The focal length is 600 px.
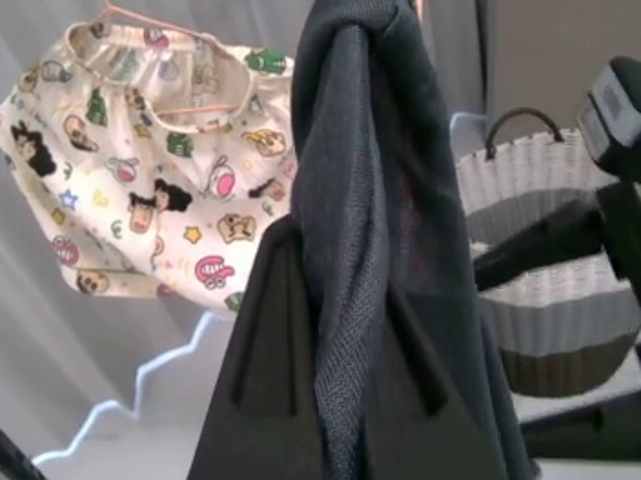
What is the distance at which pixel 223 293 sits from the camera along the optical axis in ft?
2.639

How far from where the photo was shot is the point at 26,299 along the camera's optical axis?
1304 millimetres

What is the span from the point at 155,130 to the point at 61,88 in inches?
4.83

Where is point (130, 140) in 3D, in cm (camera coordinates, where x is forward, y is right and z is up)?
(69.8, -23.2, 12.0)

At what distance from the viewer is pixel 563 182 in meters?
1.306

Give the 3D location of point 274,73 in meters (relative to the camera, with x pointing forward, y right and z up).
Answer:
(0.644, -0.052, 0.181)

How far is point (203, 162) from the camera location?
707 millimetres

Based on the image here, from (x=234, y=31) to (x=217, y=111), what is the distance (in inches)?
34.43

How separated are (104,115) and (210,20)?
0.823 meters

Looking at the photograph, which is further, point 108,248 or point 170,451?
point 170,451

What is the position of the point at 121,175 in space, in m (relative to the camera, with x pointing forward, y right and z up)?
(0.734, -0.256, 0.082)

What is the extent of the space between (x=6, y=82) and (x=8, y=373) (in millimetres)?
676

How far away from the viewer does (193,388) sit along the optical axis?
1550mm

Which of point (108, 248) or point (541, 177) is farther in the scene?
point (541, 177)

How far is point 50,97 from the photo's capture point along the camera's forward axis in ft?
2.231

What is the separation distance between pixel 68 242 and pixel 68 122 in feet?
0.617

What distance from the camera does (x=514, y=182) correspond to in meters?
1.317

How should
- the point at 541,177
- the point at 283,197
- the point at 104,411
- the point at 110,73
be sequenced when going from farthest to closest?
1. the point at 104,411
2. the point at 541,177
3. the point at 283,197
4. the point at 110,73

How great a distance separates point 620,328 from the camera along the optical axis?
1169 mm

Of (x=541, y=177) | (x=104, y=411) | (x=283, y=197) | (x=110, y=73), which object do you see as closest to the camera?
(x=110, y=73)

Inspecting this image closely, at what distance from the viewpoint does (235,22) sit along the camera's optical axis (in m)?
1.470

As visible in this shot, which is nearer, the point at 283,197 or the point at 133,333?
the point at 283,197

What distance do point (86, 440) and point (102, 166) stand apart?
3.410ft
